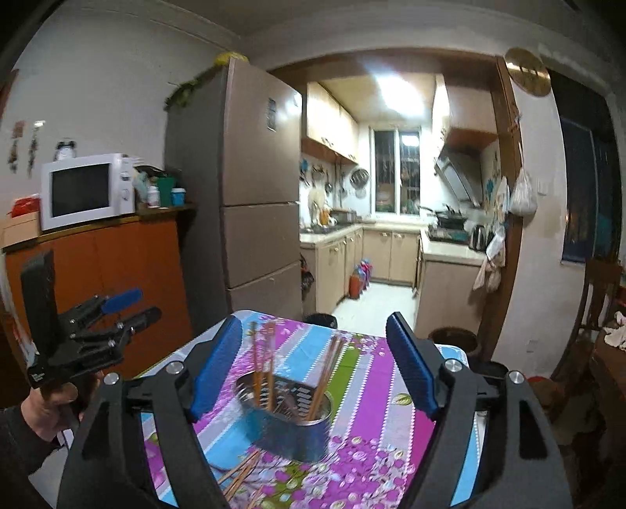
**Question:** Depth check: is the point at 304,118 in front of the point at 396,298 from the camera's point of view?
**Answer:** yes

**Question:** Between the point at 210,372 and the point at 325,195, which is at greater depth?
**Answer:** the point at 325,195

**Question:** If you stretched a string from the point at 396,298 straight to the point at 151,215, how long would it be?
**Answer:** about 8.6 ft

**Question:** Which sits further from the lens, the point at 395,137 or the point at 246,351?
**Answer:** the point at 395,137

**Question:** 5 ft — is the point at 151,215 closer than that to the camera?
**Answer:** yes

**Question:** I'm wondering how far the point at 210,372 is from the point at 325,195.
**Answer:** about 10.7 ft

